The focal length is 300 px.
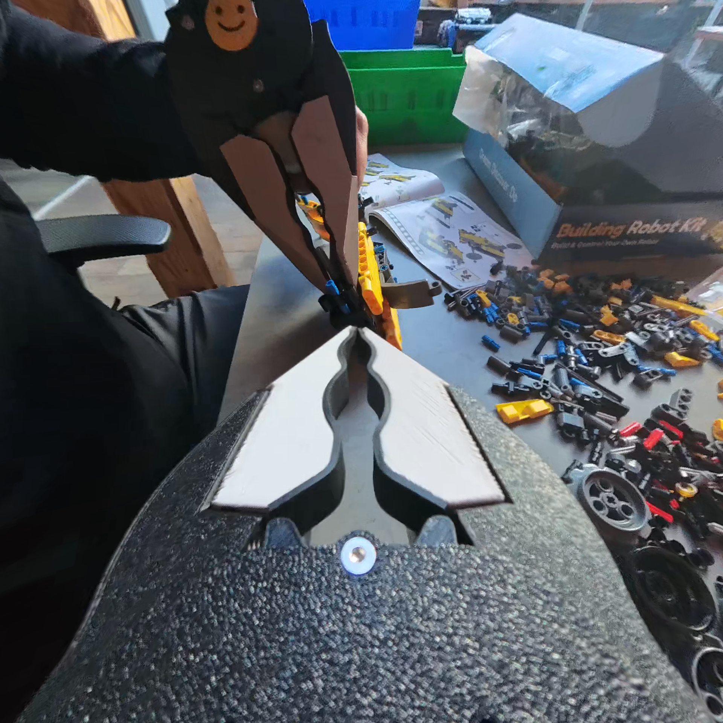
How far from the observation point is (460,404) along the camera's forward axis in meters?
0.090

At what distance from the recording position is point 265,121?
6.85 inches

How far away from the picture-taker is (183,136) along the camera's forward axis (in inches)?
10.11

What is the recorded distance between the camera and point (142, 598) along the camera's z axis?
1.95 inches

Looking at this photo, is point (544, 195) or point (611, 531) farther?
point (544, 195)

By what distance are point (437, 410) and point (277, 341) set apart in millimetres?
188

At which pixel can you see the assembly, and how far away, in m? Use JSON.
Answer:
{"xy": [368, 273], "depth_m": 0.191}

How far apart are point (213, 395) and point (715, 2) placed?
4.216m

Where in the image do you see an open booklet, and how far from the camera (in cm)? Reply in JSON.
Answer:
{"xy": [450, 234], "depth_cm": 34.8}

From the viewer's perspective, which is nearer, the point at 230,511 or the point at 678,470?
the point at 230,511

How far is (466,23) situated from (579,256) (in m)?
0.825

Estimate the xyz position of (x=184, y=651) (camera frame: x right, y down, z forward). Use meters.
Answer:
(-0.024, 0.039, 0.041)

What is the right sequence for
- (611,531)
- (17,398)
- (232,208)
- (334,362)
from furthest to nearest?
(232,208), (17,398), (611,531), (334,362)

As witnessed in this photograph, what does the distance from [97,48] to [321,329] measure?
0.285 m

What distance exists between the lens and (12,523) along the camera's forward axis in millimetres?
169

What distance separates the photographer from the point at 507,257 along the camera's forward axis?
324mm

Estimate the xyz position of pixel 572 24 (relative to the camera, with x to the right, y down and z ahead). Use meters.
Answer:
(1.603, -2.565, 2.308)

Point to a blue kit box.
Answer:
(586, 137)

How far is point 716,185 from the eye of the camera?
0.887ft

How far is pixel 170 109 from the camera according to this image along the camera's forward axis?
24.6 centimetres
